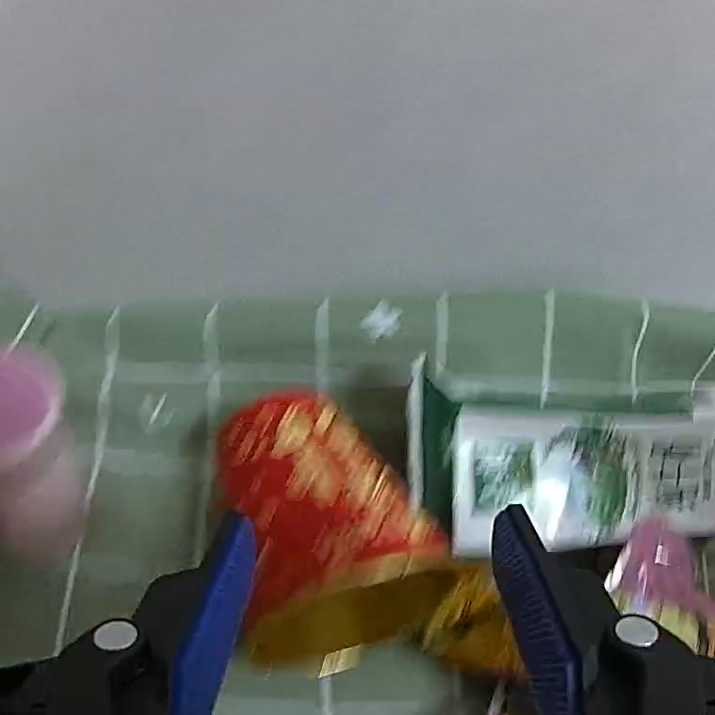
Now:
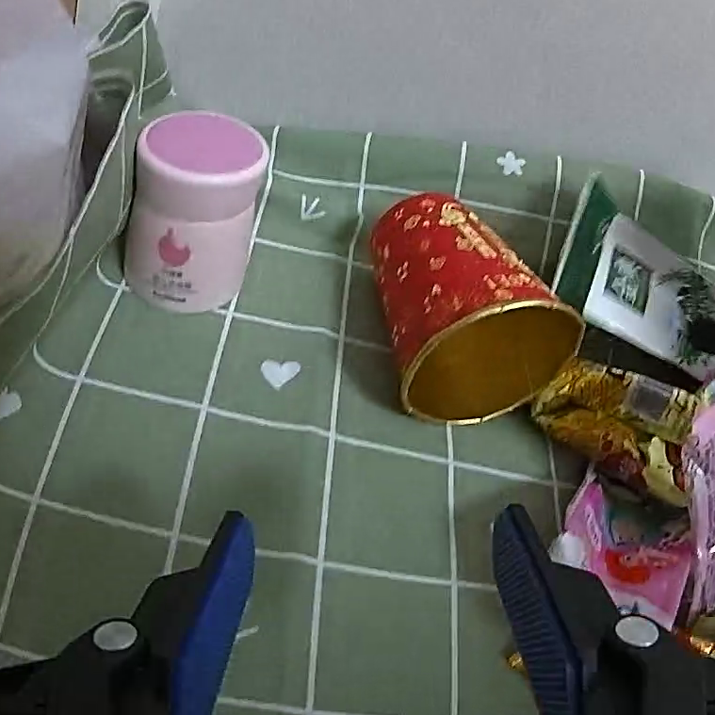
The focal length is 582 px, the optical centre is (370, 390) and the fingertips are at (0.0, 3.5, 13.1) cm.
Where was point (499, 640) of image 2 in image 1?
out of view
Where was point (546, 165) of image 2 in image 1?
[428, 312]
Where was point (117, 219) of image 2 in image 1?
out of view
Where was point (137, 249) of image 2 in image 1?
out of view
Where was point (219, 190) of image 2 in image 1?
[14, 463]
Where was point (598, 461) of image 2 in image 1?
[507, 677]
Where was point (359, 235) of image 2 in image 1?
[213, 441]
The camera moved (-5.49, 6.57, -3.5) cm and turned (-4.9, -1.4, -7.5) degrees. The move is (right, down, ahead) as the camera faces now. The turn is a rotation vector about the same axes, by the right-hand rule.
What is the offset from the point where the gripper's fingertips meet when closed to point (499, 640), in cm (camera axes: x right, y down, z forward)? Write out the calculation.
Match in image 1: out of view, so can't triangulate
Depth: about 18.5 cm
Right of the camera: about 4.5 cm
Down from the camera: about 8.7 cm
From the fingertips = (right, down, depth) - fingertips = (4.5, 8.7, 18.5) - (0.0, 3.5, 13.1) = (4.5, 5.2, 5.4) cm
Between the fingers? no
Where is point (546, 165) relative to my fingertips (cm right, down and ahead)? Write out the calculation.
Match in image 1: (428, 312)
Lens distortion: too large to triangulate
Depth: about 27.2 cm
Right of the camera: about 9.0 cm
Down from the camera: about -11.5 cm
From the fingertips = (right, down, depth) - fingertips = (9.0, -11.5, 27.2) - (0.0, 3.5, 13.1) = (9.0, -15.0, 14.1) cm
Between the fingers? no
